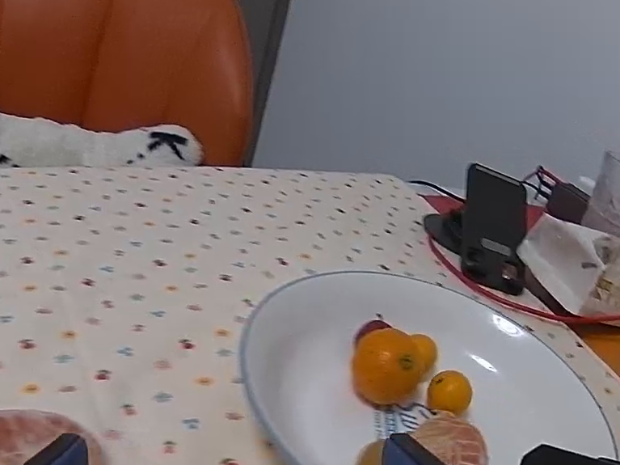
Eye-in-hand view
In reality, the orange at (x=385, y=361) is 1.4 inches wide.
